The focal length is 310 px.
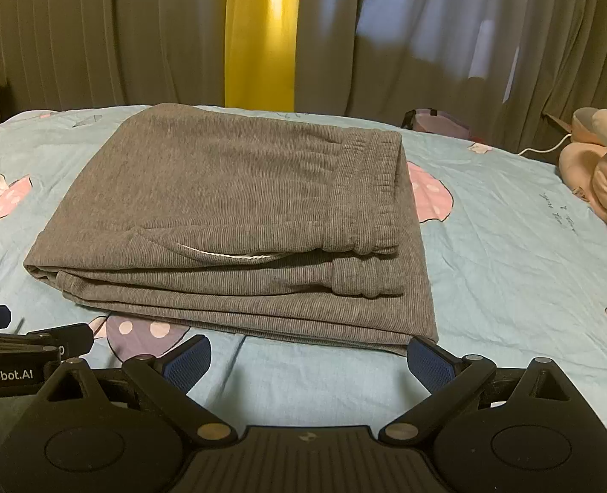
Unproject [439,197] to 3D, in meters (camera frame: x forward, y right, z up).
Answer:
(0.320, 0.145, 0.053)

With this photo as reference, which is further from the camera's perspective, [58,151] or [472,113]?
[472,113]

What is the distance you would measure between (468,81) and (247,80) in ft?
2.837

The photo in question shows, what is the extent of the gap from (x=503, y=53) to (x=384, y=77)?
0.522 m

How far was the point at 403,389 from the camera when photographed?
6.91 inches

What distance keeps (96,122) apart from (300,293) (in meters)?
0.455

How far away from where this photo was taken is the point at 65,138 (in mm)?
364

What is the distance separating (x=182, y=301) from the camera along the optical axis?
0.613 feet

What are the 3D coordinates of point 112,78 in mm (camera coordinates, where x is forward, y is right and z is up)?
(1053, -812, 725)

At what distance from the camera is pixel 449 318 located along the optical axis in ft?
0.688

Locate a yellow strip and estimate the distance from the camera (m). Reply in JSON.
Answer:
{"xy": [258, 38], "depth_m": 0.972}

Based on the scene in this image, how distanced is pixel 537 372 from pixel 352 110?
1.230m

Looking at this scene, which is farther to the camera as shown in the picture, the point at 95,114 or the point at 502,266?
the point at 95,114

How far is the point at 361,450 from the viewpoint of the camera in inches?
1.97

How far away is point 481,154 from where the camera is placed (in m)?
0.445

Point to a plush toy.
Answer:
(602, 166)

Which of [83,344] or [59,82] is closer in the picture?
[83,344]

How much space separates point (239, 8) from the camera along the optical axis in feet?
2.969

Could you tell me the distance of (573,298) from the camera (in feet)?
0.751
